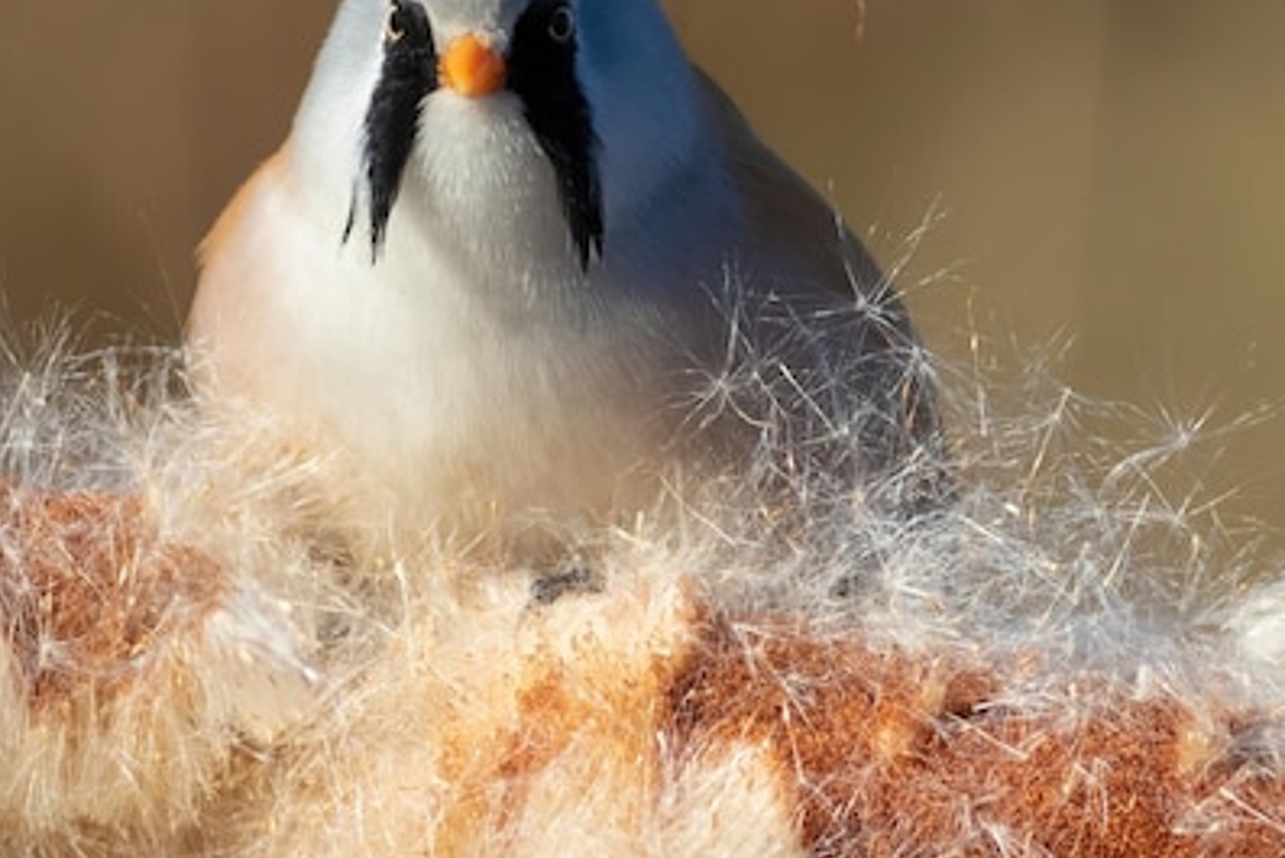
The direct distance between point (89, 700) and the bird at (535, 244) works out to six centimetres.
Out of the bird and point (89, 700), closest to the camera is point (89, 700).
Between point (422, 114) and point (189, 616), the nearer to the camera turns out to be point (189, 616).
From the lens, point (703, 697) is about twenty-two centimetres away.
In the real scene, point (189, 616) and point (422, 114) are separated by six centimetres, point to point.
